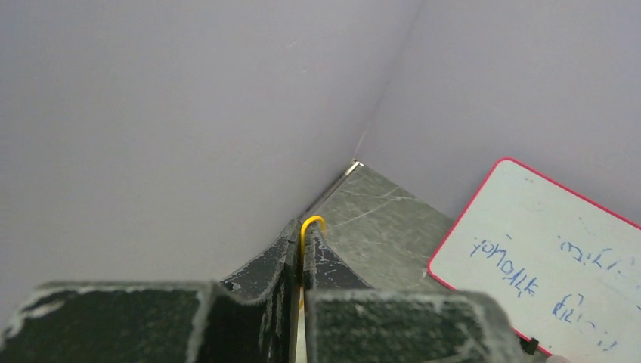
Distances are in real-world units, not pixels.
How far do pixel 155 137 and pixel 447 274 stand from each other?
25.46 inches

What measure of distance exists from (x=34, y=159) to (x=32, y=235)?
0.057 m

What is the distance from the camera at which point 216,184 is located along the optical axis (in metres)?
0.359

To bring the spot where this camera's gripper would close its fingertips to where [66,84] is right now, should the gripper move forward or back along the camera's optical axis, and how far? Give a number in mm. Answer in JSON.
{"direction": "forward", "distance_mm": 22}

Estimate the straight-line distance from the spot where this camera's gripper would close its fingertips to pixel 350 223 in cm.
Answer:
64.3

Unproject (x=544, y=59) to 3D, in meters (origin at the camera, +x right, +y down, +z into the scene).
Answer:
(0.422, -0.233, 0.605)

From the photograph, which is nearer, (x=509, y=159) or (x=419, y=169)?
(x=509, y=159)

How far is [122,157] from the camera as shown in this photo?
0.753 feet

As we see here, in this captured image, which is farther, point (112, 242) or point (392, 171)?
point (392, 171)

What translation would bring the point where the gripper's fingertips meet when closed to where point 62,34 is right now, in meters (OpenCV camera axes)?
(-0.119, -0.090, 0.008)

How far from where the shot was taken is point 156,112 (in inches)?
9.19

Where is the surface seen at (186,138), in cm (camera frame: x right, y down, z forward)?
(-11.3, -3.8, 27.5)

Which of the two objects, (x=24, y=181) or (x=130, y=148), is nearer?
(x=24, y=181)

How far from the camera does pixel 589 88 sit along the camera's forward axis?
1.938 feet

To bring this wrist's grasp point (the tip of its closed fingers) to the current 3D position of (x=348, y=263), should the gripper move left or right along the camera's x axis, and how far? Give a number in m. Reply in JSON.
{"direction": "right", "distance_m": 0.069}

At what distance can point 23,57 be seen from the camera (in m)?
0.149

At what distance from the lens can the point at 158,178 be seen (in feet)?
0.894

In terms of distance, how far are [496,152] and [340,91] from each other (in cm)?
43.0

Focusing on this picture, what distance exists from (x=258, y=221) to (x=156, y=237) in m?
0.236

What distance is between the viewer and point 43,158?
0.182 m

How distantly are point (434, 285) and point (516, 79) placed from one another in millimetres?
462

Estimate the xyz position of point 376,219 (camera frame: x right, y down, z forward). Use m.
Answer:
(0.140, 0.089, 0.809)

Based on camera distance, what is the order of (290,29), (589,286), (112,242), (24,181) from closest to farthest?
(24,181) → (112,242) → (290,29) → (589,286)

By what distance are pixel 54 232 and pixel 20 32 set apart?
0.428 ft

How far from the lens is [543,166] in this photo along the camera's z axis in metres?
0.698

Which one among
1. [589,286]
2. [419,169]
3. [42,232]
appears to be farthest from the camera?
[419,169]

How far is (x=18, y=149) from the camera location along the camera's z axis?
170mm
